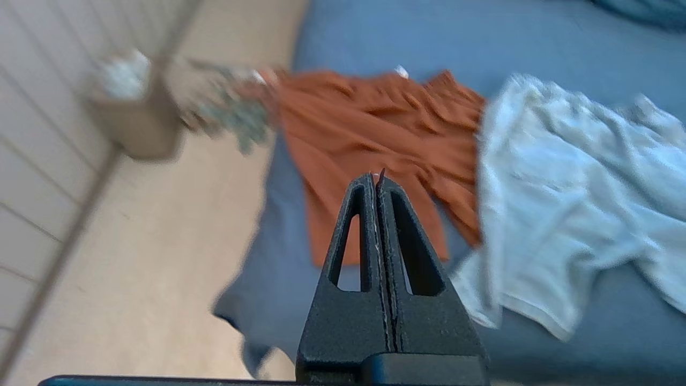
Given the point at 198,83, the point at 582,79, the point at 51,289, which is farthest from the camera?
the point at 198,83

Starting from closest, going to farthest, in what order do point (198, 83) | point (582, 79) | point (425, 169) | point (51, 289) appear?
point (425, 169) < point (582, 79) < point (51, 289) < point (198, 83)

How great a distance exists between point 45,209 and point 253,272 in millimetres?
917

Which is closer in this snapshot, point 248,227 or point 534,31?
point 534,31

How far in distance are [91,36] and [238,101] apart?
53.1 cm

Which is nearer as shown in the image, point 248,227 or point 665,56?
point 665,56

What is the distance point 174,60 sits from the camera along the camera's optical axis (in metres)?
1.639

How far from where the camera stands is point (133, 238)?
47.76 inches

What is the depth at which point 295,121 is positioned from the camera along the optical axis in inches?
25.22

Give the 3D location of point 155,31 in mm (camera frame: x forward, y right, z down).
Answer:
(1509, -828, -731)

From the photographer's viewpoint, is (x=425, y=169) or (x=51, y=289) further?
(x=51, y=289)

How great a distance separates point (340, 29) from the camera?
2.787 ft

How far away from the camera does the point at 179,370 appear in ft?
3.353

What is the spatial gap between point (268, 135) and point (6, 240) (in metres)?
0.867

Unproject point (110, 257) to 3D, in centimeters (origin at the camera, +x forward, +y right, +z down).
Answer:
(117.5, -79.9, 20.0)

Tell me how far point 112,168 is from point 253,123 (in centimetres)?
56.5

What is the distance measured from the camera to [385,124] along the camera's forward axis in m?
0.637

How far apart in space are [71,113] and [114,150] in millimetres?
261

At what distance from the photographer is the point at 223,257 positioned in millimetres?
1205

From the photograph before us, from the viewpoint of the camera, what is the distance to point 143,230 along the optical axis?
1.232 metres

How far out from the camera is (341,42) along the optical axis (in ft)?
2.683

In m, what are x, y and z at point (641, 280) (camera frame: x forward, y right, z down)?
(0.563, 0.483, 0.134)

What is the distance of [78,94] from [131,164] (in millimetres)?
320
